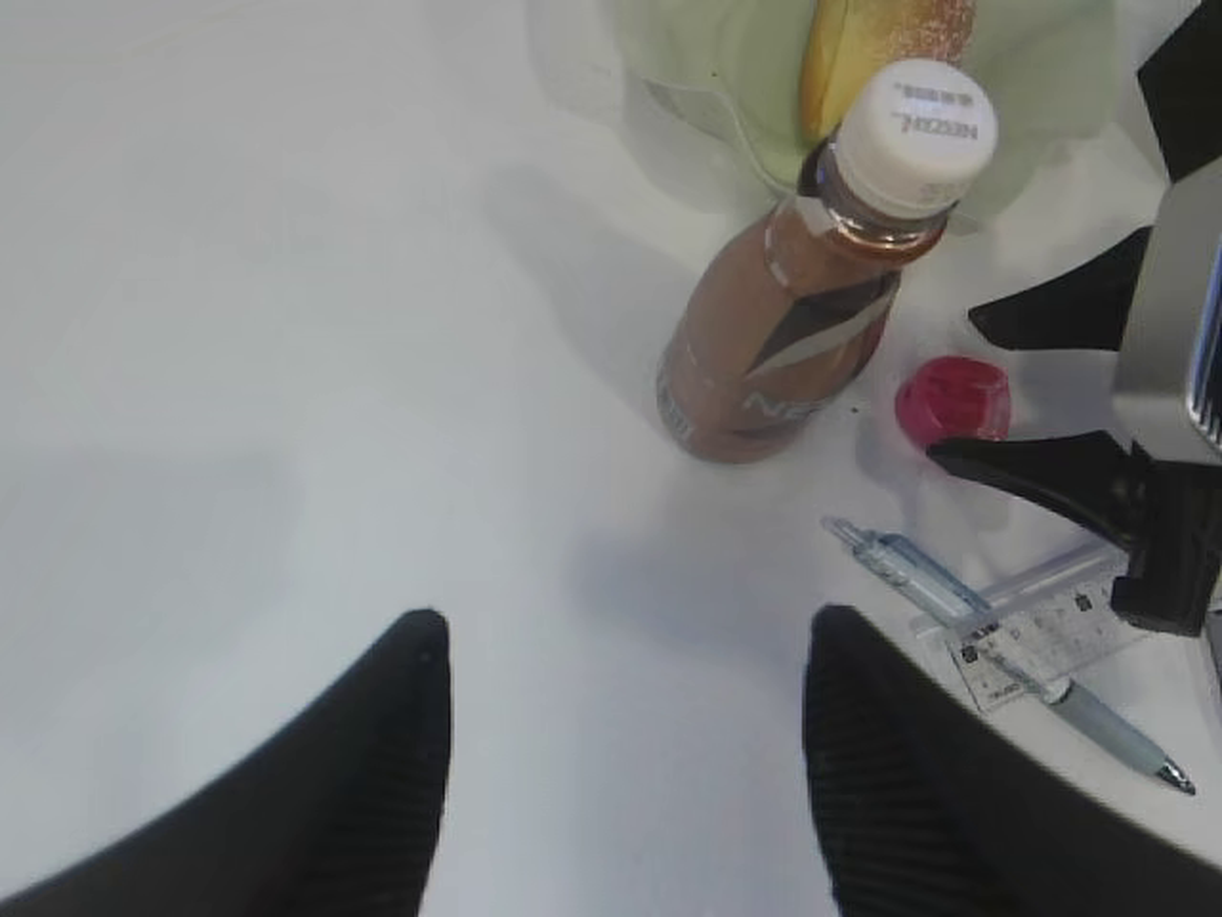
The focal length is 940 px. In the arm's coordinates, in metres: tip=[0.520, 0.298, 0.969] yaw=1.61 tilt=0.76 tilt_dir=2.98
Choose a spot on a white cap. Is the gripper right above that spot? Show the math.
White cap: at (919, 132)
Where the gripper would land: (504, 746)
Offset right in the picture ≈ 0.069 m
Offset up in the picture ≈ 0.117 m
Picture right, in the arm's axes = (cos(yaw), sin(yaw)) = (cos(1.61), sin(1.61)) = (-0.039, 0.999)
Picture up, in the arm's axes = (-sin(yaw), cos(yaw)) = (-0.999, -0.039)
Move = offset right × picture right + offset up × picture up = 0.069 × (-0.039, 0.999) + 0.117 × (-0.999, -0.039) = (-0.120, 0.064) m
New position = tip + move = (0.520, 0.298) + (-0.120, 0.064) = (0.400, 0.362) m
Length of the move = √((-0.120)² + 0.064²) = 0.136 m
Lined up (within 0.02 m)? 0.136 ≥ 0.02, so no
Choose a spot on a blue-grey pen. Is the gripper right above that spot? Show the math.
Blue-grey pen: at (888, 554)
Where the gripper would land: (504, 746)
Offset right in the picture ≈ 0.133 m
Offset up in the picture ≈ 0.066 m
Picture right, in the arm's axes = (cos(yaw), sin(yaw)) = (cos(1.61), sin(1.61)) = (-0.039, 0.999)
Picture up, in the arm's axes = (-sin(yaw), cos(yaw)) = (-0.999, -0.039)
Move = offset right × picture right + offset up × picture up = 0.133 × (-0.039, 0.999) + 0.066 × (-0.999, -0.039) = (-0.071, 0.130) m
New position = tip + move = (0.520, 0.298) + (-0.071, 0.130) = (0.449, 0.428) m
Length of the move = √((-0.071)² + 0.130²) = 0.148 m
Lined up (within 0.02 m)? 0.148 ≥ 0.02, so no
